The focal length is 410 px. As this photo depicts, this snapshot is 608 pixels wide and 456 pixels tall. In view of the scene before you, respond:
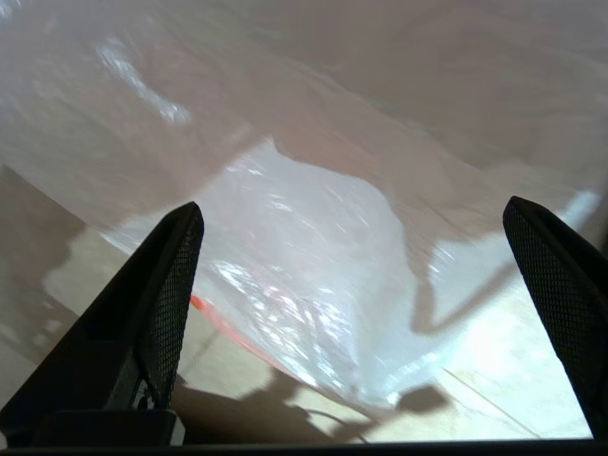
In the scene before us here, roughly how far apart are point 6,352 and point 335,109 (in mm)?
629

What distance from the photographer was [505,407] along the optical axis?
1.268ft

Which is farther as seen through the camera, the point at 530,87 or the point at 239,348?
the point at 239,348

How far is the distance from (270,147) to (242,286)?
0.136 m

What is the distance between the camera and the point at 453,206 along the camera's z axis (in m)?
0.305

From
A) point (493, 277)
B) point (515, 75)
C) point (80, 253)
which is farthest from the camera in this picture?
point (80, 253)

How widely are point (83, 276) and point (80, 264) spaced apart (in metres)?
0.017

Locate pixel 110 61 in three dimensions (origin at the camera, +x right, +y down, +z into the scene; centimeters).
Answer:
(-15.3, -13.2, 33.2)

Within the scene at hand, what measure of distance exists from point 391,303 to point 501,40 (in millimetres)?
214

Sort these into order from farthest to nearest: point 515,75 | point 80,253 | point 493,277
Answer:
point 80,253 → point 493,277 → point 515,75

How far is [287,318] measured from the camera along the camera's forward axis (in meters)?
0.393

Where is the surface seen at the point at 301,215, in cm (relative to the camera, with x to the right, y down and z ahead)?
(-0.2, -1.1, 34.5)

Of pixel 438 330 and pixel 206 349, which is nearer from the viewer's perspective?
pixel 438 330

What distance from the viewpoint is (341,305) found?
1.220 ft

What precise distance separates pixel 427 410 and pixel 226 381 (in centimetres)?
23.5

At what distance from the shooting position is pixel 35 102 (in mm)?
362

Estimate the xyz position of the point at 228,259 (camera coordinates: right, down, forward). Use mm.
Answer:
(-69, 29, 379)

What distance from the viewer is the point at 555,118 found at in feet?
0.840

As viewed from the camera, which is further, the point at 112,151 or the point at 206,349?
the point at 206,349

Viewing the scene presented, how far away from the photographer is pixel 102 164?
0.378 meters

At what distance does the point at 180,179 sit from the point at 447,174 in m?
0.219

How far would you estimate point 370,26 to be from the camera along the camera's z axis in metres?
0.264

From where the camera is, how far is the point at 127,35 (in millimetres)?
318
